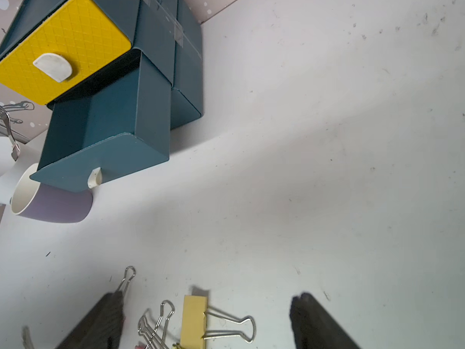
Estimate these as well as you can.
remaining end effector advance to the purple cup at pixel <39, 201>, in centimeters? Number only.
26.2
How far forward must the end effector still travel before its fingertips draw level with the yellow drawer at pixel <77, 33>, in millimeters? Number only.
241
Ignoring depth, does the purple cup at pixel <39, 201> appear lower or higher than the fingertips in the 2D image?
higher
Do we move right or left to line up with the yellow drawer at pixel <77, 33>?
left
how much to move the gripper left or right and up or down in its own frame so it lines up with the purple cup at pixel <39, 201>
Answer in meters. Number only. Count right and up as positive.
-0.257, -0.144
